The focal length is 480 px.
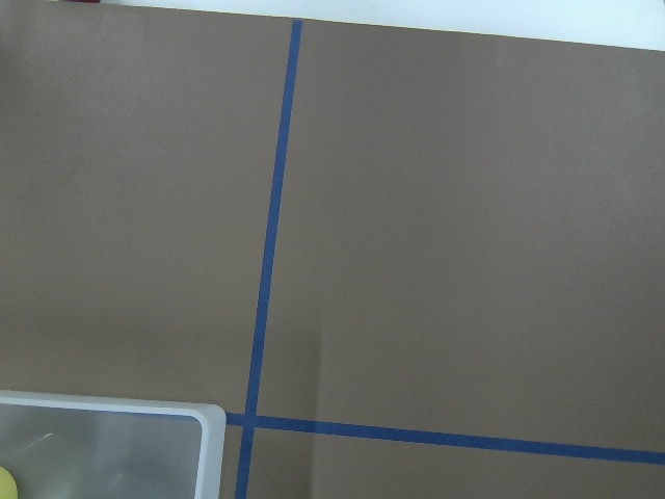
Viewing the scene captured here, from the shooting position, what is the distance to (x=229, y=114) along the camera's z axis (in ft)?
1.599

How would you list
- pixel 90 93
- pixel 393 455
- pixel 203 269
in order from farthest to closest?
pixel 90 93 > pixel 203 269 > pixel 393 455

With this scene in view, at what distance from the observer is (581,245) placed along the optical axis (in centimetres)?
46.5

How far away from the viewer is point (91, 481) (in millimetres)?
416

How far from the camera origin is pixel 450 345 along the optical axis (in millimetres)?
445

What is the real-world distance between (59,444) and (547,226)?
1.606 feet

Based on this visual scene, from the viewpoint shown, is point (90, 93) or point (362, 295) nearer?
point (362, 295)

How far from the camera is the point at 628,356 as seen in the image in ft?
1.459

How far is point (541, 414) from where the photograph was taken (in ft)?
1.423

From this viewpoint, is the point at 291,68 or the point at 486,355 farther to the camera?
the point at 291,68

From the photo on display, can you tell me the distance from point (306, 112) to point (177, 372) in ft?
0.916

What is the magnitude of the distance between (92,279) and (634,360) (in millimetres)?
508

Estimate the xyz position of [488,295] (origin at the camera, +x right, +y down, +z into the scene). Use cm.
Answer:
(14.6, 4.1, 45.4)

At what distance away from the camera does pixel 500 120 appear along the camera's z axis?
1.609 feet

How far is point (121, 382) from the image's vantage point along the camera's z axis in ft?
1.423

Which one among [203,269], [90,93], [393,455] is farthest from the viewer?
[90,93]

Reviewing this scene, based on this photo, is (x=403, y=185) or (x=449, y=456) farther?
(x=403, y=185)

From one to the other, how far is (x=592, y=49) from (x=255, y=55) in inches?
14.01

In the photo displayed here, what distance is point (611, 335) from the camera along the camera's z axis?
1.471 feet

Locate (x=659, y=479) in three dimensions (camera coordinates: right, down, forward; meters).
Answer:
(0.288, 0.201, 0.423)

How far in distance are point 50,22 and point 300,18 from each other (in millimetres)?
264

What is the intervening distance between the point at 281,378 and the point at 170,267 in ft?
0.481

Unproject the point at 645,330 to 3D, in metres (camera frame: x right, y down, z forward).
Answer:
(0.292, 0.073, 0.450)
